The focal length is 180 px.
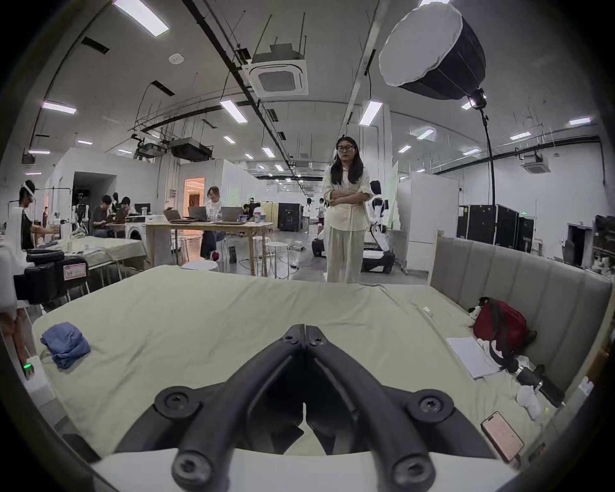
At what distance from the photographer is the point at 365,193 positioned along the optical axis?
1.392m

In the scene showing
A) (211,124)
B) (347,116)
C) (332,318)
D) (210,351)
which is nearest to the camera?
(210,351)

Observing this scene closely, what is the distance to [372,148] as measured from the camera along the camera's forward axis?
528.9cm

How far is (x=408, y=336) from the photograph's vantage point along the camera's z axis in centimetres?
55.2

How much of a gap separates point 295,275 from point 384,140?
537.1 centimetres

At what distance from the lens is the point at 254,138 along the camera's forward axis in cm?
662.0

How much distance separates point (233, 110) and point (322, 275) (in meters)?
4.179

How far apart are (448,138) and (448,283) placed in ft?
26.118

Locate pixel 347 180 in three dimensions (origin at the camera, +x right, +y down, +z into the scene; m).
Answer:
(0.331, -0.552, 1.450)

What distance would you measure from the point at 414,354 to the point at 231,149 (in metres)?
8.755

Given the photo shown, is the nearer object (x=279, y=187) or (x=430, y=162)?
(x=430, y=162)

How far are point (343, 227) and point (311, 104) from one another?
6.066 meters

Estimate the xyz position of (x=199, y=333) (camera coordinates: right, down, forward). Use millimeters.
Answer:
(-366, 296, 507)

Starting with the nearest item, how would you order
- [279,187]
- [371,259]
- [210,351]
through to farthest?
[210,351], [371,259], [279,187]

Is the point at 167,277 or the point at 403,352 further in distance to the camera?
the point at 167,277

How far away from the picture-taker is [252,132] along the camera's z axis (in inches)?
246.48

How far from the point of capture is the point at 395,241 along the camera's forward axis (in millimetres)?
3448

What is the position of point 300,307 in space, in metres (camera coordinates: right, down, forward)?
(-0.030, 0.271, 0.780)

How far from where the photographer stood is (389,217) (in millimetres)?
3250

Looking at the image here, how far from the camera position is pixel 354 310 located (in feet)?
2.514

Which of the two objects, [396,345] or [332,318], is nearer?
[396,345]

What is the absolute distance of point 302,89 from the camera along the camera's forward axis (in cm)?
255.3

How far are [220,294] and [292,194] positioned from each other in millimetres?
7799
